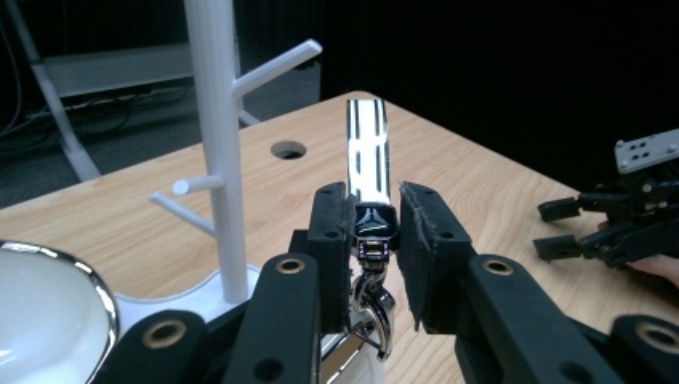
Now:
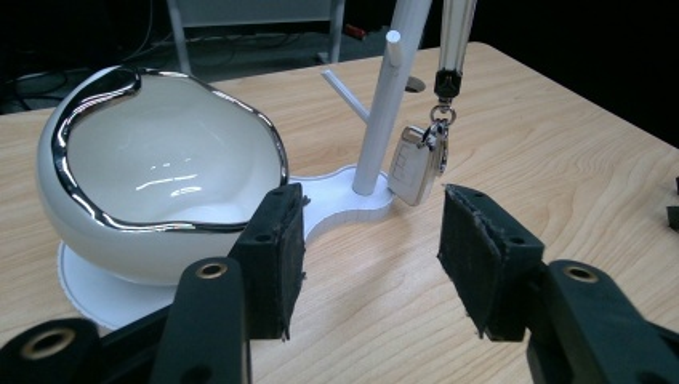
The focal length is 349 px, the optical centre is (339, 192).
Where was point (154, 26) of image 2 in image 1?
[25, 99]
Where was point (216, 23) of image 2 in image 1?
[101, 88]
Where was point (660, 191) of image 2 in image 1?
[528, 221]
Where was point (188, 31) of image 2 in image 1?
[68, 99]
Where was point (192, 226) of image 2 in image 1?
out of view
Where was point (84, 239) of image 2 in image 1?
out of view
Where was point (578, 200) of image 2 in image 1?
hidden
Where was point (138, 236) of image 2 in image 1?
out of view
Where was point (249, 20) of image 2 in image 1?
[138, 80]
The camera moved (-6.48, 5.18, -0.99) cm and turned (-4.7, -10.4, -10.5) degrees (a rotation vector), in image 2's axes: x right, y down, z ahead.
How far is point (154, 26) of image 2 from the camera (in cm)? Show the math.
Match in image 1: (25, 99)
Lens distortion: small
Corrected for the turn = (25, 99) rotated by (4.7, 10.4, 10.5) degrees = (139, 36)
Parallax in x = 139 - 154 = -15 px
Pixels from centre = 139 - 339 = -200 px
Depth = (focal length * move right - pixels from centre * move ahead) / parallax = (349 * (-6.48) - (-200) * (-0.99)) / (-15) = (-2261.52 - 198) / (-15) = -2459.52 / (-15) = 164.0 cm
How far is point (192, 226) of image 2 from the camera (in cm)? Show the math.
Match in image 1: out of view, so can't triangulate
Depth by eye: about 17.1 cm
